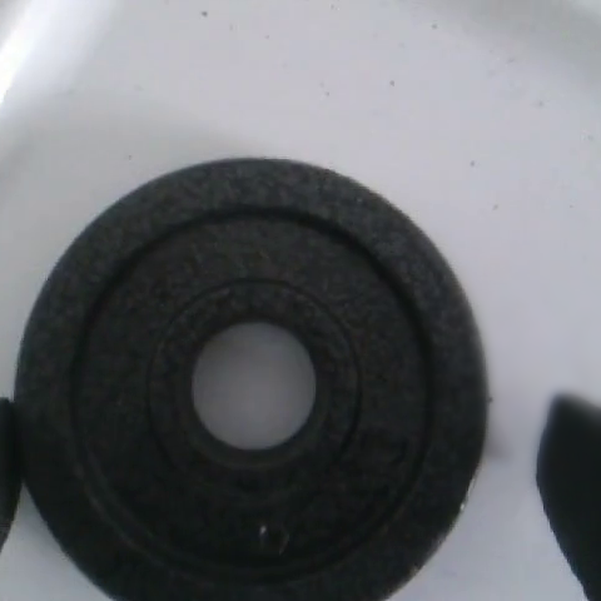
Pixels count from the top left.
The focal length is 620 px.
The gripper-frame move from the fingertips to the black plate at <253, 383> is 0.6 centimetres to the left, 0.6 centimetres up and 0.9 centimetres forward.
